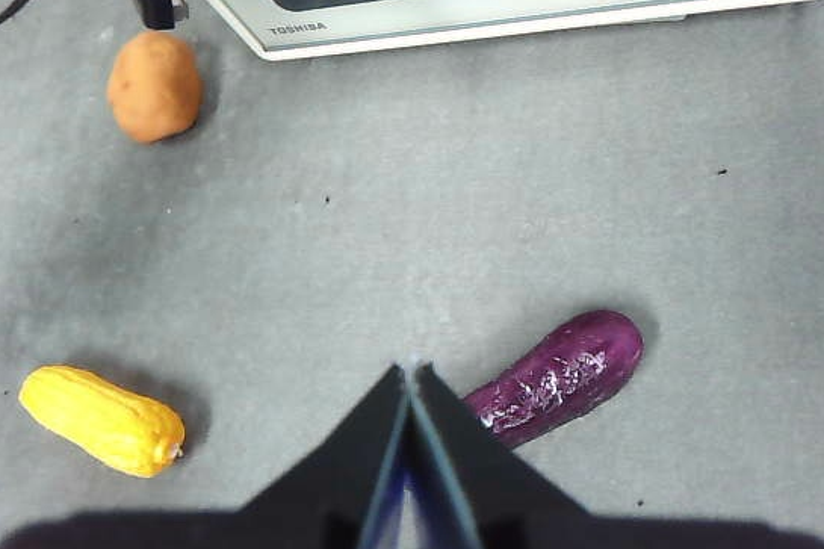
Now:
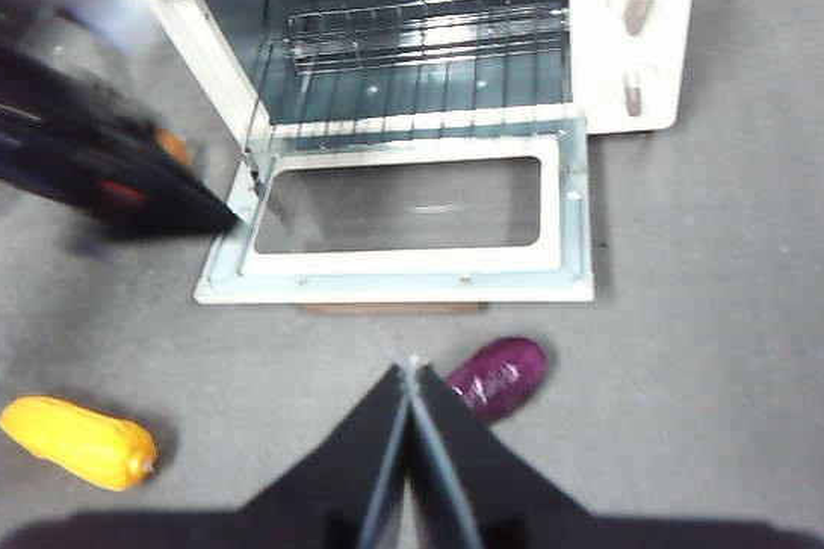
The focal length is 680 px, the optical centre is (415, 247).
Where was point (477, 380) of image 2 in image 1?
[549, 372]
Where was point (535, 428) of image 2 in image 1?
[626, 422]
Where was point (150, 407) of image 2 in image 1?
[178, 375]
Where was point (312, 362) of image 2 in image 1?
[353, 325]
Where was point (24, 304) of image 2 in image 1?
[42, 249]
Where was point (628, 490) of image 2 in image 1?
[746, 509]
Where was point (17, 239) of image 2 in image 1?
[28, 171]
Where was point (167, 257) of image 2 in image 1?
[185, 193]
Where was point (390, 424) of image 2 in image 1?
on the gripper
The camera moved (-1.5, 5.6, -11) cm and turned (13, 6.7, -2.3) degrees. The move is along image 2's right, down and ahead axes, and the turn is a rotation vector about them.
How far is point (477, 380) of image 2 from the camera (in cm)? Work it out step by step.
In image 1: (549, 372)
Lens distortion: small
Corrected for the turn = (549, 372) rotated by (-13, -6.7, 2.3) degrees = (466, 542)
Parallax in y = 542 - 380 = 162 px
Pixels from centre = 542 - 247 = 295 px
Depth = (focal length × move down - pixels from centre × move ahead) / parallax = (680 × 5.6 - 295 × (-11)) / 162 = (3808 - (-3245)) / 162 = 7053 / 162 = 43.5 cm
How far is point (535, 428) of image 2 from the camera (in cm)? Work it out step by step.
In image 1: (626, 422)
Lens distortion: small
Corrected for the turn = (626, 422) rotated by (-13, -6.7, 2.3) degrees = (545, 599)
Parallax in y = 599 - 428 = 171 px
Pixels from centre = 599 - 247 = 352 px
Depth = (focal length × move down - pixels from centre × move ahead) / parallax = (680 × 5.6 - 352 × (-11)) / 171 = (3808 - (-3872)) / 171 = 7680 / 171 = 44.9 cm
